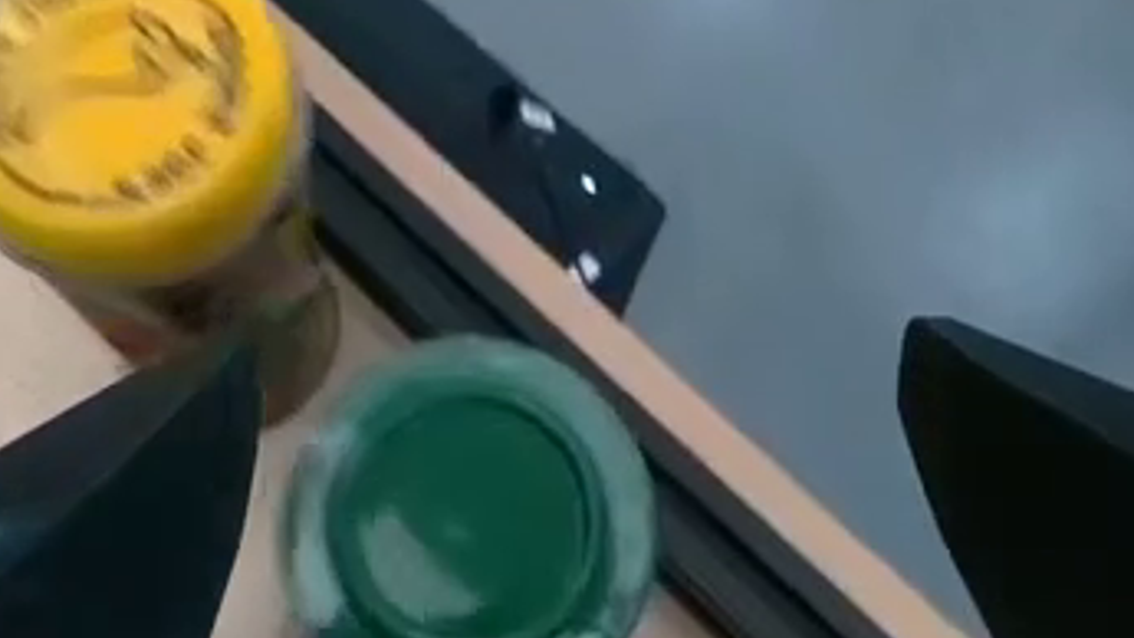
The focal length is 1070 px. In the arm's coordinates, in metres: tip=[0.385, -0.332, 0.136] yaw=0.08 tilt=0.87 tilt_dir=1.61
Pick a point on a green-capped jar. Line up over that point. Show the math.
Green-capped jar: at (465, 524)
Spot straight below the gripper: (546, 444)
Offset right in the image ≈ -0.011 m
Offset up in the image ≈ -0.009 m
Image right, in the arm's axes = (cos(yaw), sin(yaw)) = (cos(0.08), sin(0.08)) = (0.997, 0.080)
Image up, in the arm's axes = (-sin(yaw), cos(yaw)) = (-0.080, 0.997)
Move = offset right · image right + offset up · image up = -0.011 · (0.997, 0.080) + (-0.009) · (-0.080, 0.997) = (-0.010, -0.010) m
New position = tip + move = (0.385, -0.332) + (-0.010, -0.010) = (0.375, -0.342) m
Length of the move = √((-0.010)² + (-0.010)²) = 0.014 m
Lined up before moving (within 0.02 m)? 0.014 < 0.02, so yes
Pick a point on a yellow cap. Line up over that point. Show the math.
Yellow cap: at (123, 110)
Spot straight below the gripper: (546, 444)
Offset right in the image ≈ -0.058 m
Offset up in the image ≈ 0.044 m
Image right, in the arm's axes = (cos(yaw), sin(yaw)) = (cos(0.08), sin(0.08)) = (0.997, 0.080)
Image up, in the arm's axes = (-sin(yaw), cos(yaw)) = (-0.080, 0.997)
Move = offset right · image right + offset up · image up = -0.058 · (0.997, 0.080) + 0.044 · (-0.080, 0.997) = (-0.061, 0.039) m
New position = tip + move = (0.385, -0.332) + (-0.061, 0.039) = (0.324, -0.293) m
Length of the move = √((-0.061)² + 0.039²) = 0.072 m
Lined up before moving (within 0.02 m)? 0.072 ≥ 0.02, so no
